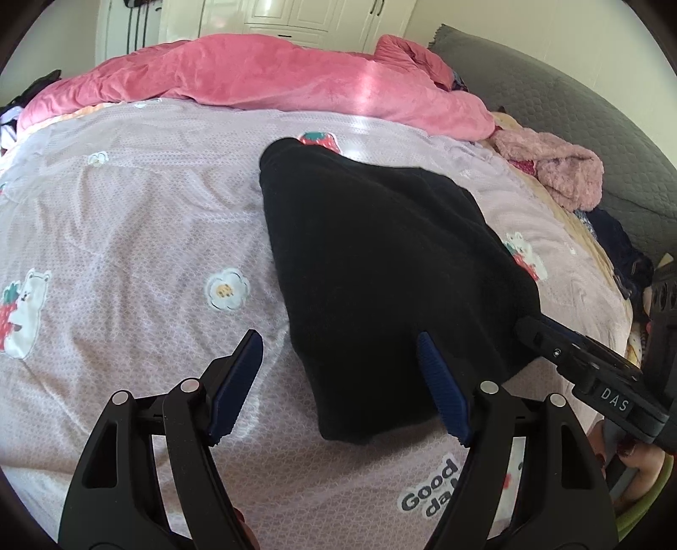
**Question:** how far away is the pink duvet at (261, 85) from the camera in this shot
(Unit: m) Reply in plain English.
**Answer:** Measured from the camera, the pink duvet at (261, 85) is 0.340 m away.

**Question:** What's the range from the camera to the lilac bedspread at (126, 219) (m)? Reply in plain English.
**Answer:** The lilac bedspread at (126, 219) lies at roughly 0.177 m from the camera.

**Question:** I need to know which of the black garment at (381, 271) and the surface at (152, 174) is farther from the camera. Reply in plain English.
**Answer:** Between the black garment at (381, 271) and the surface at (152, 174), the greater distance from the camera belongs to the surface at (152, 174).

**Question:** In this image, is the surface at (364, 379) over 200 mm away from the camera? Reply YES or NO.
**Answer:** NO

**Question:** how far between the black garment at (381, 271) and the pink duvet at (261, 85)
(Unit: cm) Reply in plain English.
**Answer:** The pink duvet at (261, 85) lies at a distance from the black garment at (381, 271) of about 39.7 cm.

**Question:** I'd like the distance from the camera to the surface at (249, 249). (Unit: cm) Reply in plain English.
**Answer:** The depth of the surface at (249, 249) is 20.2 cm.

